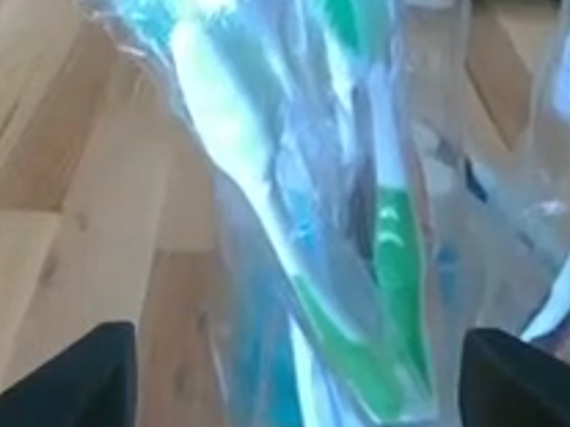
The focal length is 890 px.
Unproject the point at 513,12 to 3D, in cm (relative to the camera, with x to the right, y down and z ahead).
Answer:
(15.0, -13.3, 60.3)

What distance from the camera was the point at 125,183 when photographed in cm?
39.2

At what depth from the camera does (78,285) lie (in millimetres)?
330

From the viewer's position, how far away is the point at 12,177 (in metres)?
0.386

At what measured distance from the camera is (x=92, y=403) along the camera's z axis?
0.081m

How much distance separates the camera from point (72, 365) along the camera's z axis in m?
0.091

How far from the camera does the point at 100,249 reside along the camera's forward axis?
350 millimetres

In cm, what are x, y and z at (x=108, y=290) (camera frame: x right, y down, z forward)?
(-6.6, 2.9, 32.9)

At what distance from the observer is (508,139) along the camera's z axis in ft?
1.497

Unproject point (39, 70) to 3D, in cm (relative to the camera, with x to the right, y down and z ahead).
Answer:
(-13.1, -7.6, 46.9)

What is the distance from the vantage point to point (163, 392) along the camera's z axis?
0.955 feet

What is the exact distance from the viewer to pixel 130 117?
1.437 ft
